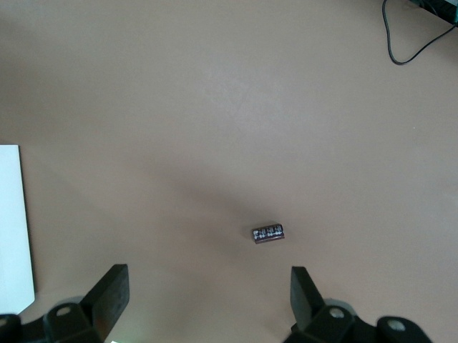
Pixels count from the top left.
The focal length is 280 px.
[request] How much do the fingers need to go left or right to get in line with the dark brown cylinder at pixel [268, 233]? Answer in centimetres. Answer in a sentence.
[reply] Taken left-right from the claw, the dark brown cylinder at pixel [268, 233] is located 9.2 centimetres right.
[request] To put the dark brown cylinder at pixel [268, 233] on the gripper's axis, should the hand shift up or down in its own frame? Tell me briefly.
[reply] Go down.
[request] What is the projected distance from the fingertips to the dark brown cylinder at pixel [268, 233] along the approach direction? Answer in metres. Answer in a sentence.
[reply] The fingertips would come level with the dark brown cylinder at pixel [268, 233] after a forward move of 0.394 metres.
